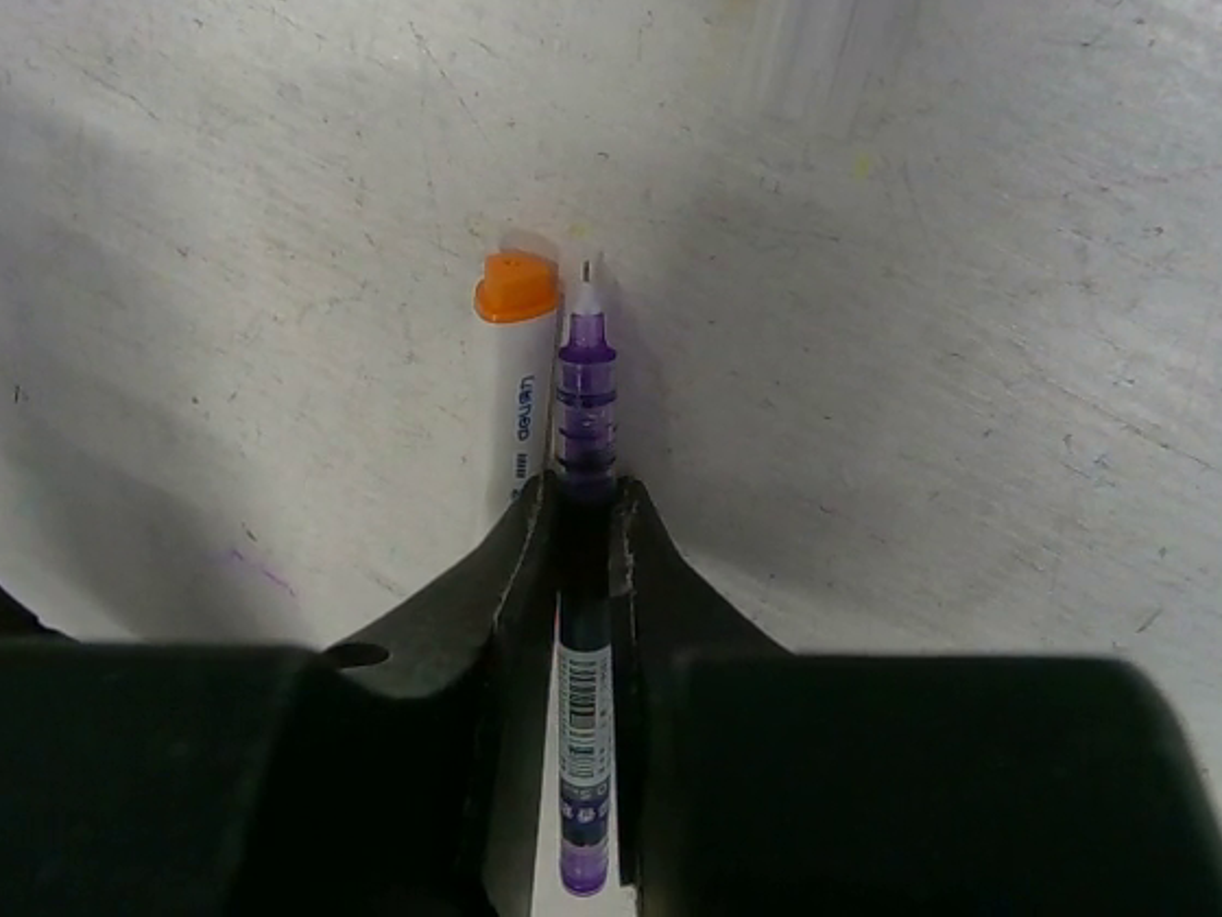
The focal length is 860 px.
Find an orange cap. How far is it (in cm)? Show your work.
Location: (516, 293)
Edges: (476, 287), (557, 287)
Apparent size = 557 - 476 = 81 px
Real size ≈ 1.3 cm
Distance = focal length * real size / apparent size = 860 * 1.3 / 81 = 13.8 cm
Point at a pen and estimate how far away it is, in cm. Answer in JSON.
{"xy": [588, 354], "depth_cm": 13.1}
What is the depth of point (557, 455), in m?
0.14
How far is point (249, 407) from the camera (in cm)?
17.4
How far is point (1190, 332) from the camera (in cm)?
10.6
